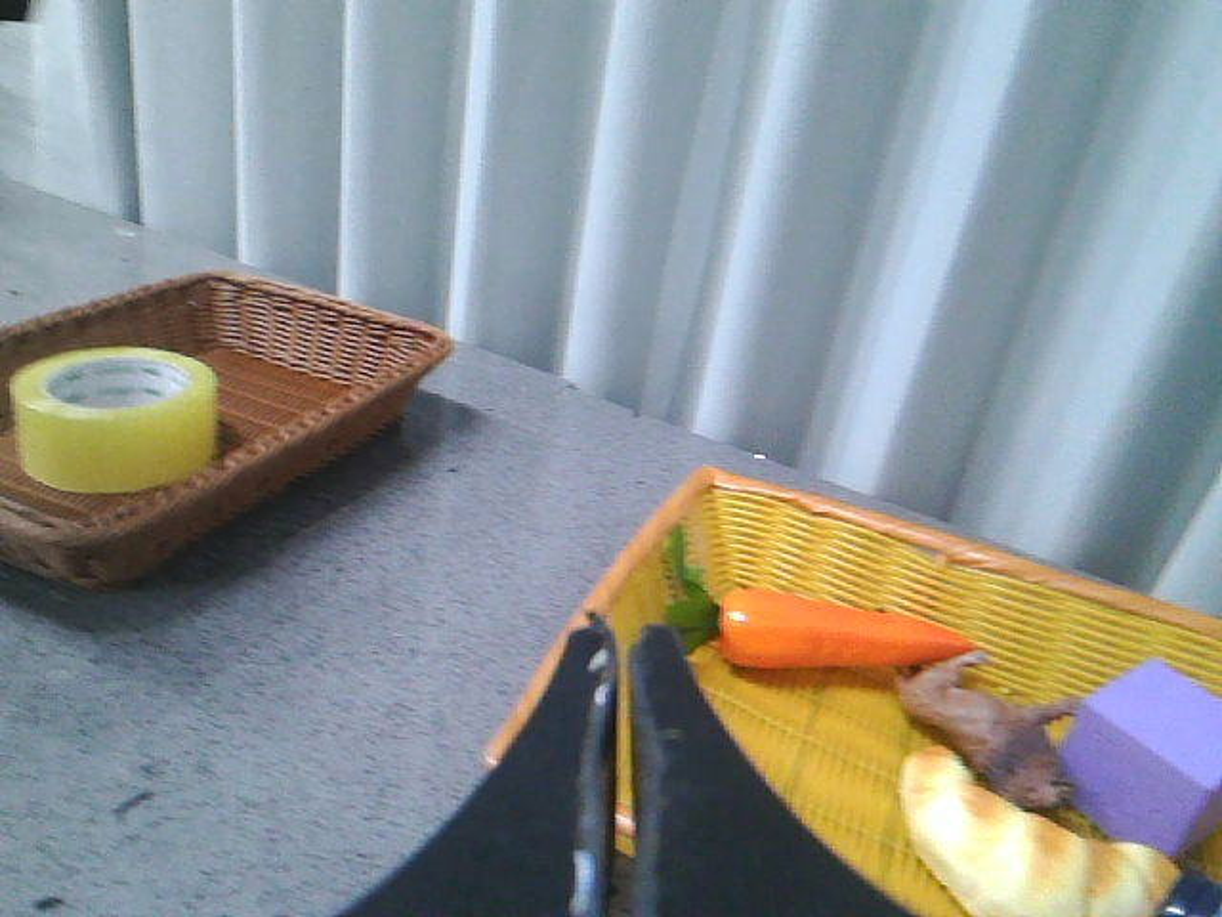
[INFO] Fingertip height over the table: 25 cm
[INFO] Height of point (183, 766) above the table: 0 cm
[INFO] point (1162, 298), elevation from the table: 19 cm
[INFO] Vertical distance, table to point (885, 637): 4 cm
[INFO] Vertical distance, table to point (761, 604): 4 cm
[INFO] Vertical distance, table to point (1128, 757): 5 cm
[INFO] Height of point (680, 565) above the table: 5 cm
